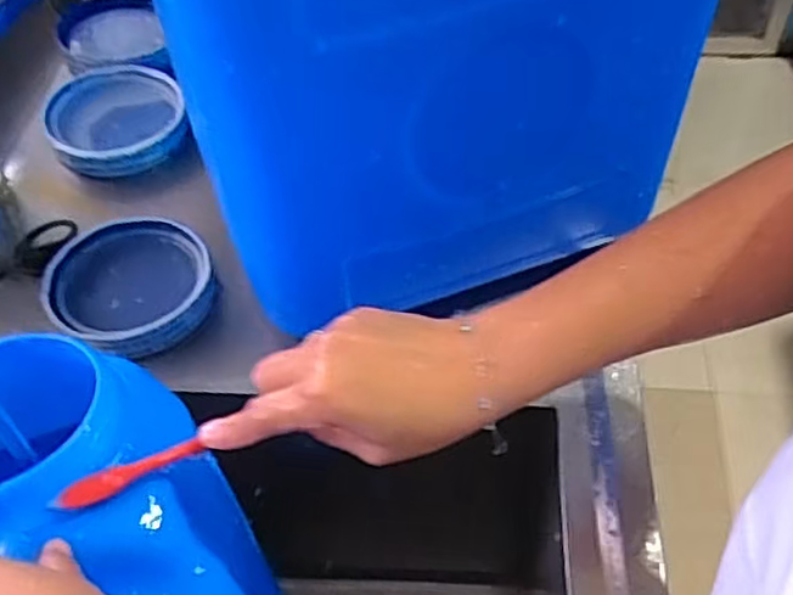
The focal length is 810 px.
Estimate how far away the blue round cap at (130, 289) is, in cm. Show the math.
Opposite edges: (40, 288), (219, 288)
Physical size ≈ 13.4 cm
Size in pixels = 219 − 40 = 179 px
Depth = focal length × physical size / size in pixels = 810 × 13.4 / 179 = 60.6 cm
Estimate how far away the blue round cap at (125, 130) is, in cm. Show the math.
Opposite edges: (43, 122), (189, 122)
Physical size ≈ 12.9 cm
Size in pixels = 189 − 43 = 146 px
Depth = focal length × physical size / size in pixels = 810 × 12.9 / 146 = 71.6 cm
